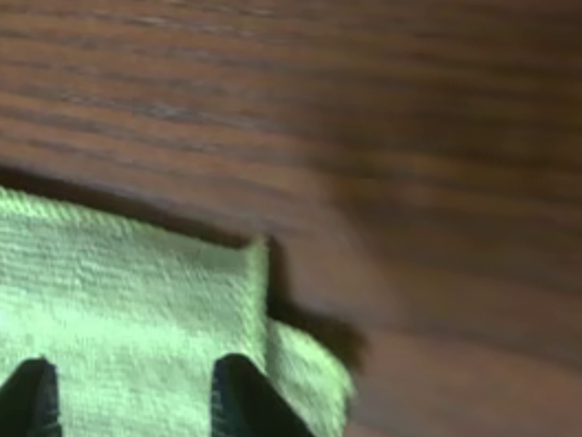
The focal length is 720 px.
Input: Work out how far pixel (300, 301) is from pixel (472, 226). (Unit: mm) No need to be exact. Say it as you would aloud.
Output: Thirty-nine millimetres.
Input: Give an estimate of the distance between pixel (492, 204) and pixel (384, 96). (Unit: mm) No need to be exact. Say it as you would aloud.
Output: Thirty-one millimetres.
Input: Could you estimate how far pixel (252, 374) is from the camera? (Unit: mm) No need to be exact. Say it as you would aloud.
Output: Ninety millimetres.
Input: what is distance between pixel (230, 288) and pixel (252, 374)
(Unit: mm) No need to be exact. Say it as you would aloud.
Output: Seventy-four millimetres.
